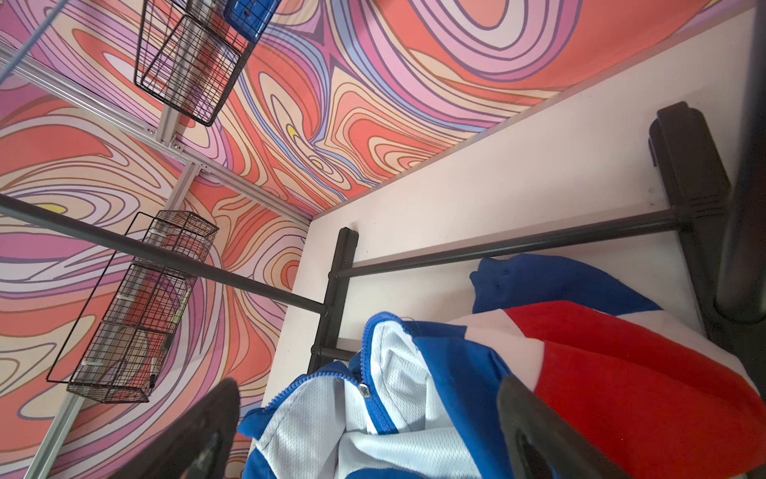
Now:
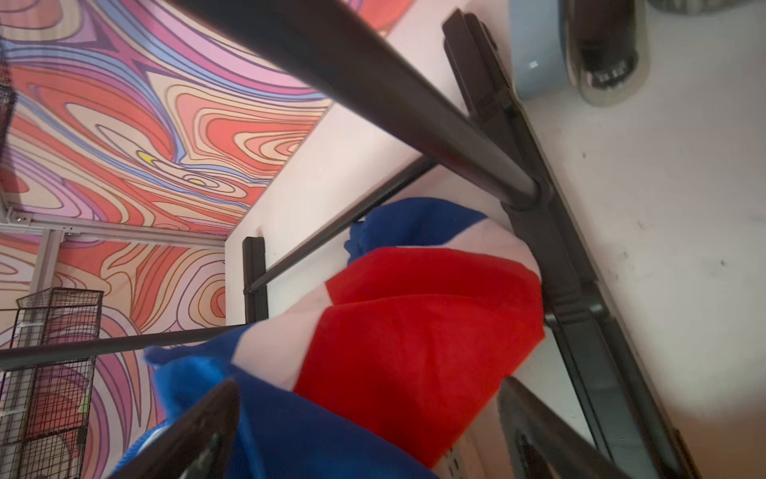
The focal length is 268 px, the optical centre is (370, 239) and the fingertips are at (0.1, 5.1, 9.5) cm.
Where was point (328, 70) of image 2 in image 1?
out of view
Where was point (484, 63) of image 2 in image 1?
[712, 164]
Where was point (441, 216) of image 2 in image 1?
[600, 288]
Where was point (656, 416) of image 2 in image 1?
out of view
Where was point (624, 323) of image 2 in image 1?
out of view
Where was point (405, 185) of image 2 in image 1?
[562, 245]
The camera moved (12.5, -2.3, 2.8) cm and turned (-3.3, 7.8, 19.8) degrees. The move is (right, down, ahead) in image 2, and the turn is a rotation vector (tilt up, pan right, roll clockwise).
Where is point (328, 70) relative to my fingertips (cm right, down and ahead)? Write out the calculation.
Match in image 1: out of view, so can't triangulate
Depth: about 7.8 cm
Right of the camera: about -1.2 cm
Down from the camera: about -4.5 cm
From the fingertips = (right, down, depth) - fingertips = (-1.2, -4.5, 7.8) - (0.1, 5.1, 9.5) = (-1.3, -9.6, -1.7) cm
Between the fingers? no
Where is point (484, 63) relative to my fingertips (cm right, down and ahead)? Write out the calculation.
Match in image 1: (712, 164)
Lens distortion: small
Corrected for the turn = (712, 164) rotated by (3.3, -7.8, -19.8) degrees = (597, 65)
Shift in x = 597 - 484 = 113 px
Pixels from centre = 597 - 370 = 227 px
Depth = (focal length * move right - pixels from centre * move ahead) / shift = (268 * 12.5 - 227 * 2.8) / 113 = (3350 - 635.6) / 113 = 2714.4 / 113 = 24.0 cm
Right of the camera: about 10.3 cm
Down from the camera: about -14.7 cm
From the fingertips = (right, down, depth) - fingertips = (10.3, -14.7, 24.0) - (0.1, 5.1, 9.5) = (10.2, -19.8, 14.5) cm
Between the fingers? no
